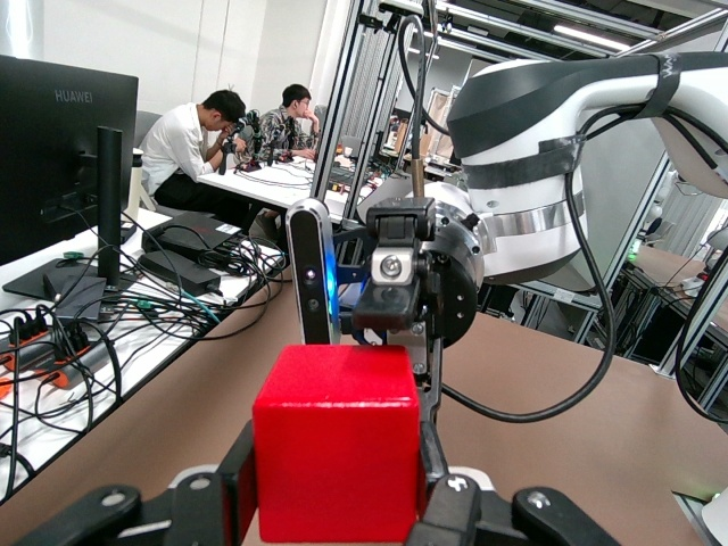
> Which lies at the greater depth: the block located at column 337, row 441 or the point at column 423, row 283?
The point at column 423, row 283.
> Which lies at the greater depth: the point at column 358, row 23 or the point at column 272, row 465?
The point at column 358, row 23.
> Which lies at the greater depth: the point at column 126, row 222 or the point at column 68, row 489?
The point at column 126, row 222.
